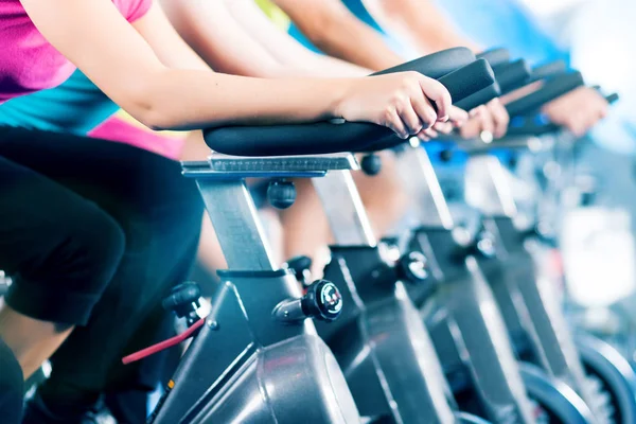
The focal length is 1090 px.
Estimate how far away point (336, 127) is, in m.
1.502
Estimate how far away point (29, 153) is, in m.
1.860
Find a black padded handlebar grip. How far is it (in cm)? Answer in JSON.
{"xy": [331, 131], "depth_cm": 150.5}
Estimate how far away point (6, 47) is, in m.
1.749
